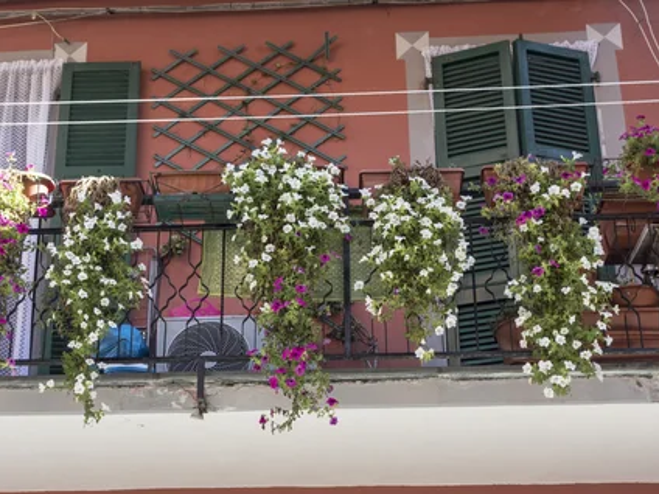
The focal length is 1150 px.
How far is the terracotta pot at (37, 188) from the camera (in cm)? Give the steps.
Opposite edges: (24, 186), (55, 186)
Physical size ≈ 17.1 cm
Size in the image = 55 − 24 = 31 px
Distance from the camera = focal length × physical size / size in the image = 1150 × 17.1 / 31 = 634.4 cm
